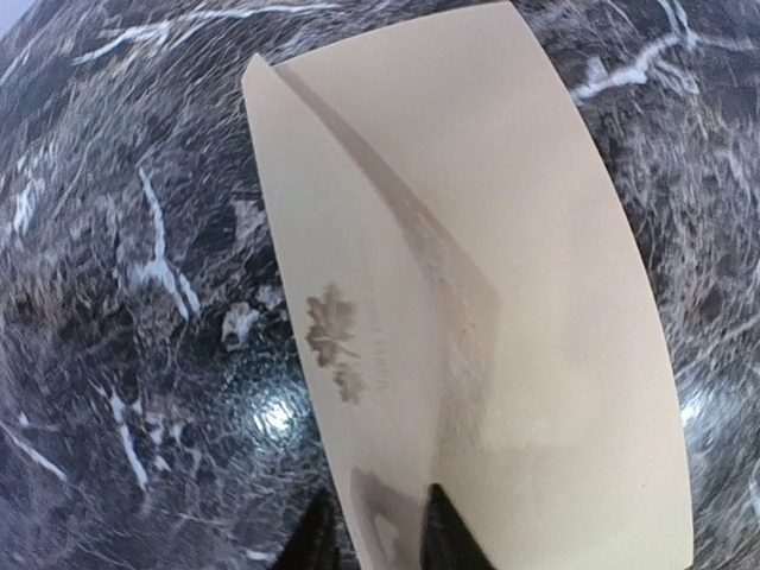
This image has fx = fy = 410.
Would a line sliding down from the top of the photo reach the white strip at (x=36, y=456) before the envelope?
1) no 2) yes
1

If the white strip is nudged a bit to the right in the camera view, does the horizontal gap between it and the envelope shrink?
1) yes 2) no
1

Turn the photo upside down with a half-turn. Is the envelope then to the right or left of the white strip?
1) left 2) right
1

